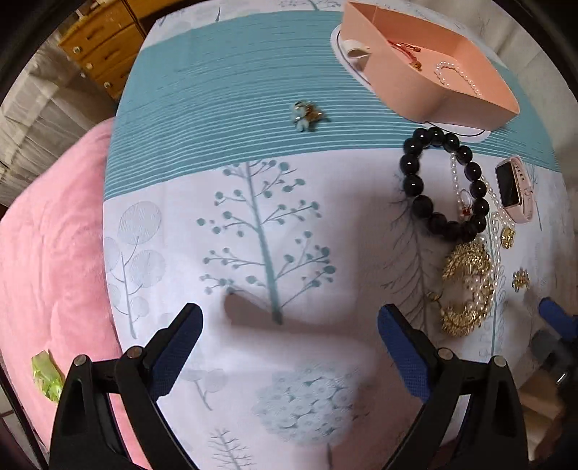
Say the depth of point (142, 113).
The camera is 5.8 inches from point (142, 113).

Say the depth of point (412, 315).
The camera is 5.1 inches from point (412, 315).

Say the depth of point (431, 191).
The camera is 5.3 inches from point (431, 191).

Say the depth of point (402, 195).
The camera is 5.3 inches from point (402, 195).

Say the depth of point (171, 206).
The camera is 5.5 inches from point (171, 206).

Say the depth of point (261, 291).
The camera is 5.3 inches from point (261, 291).

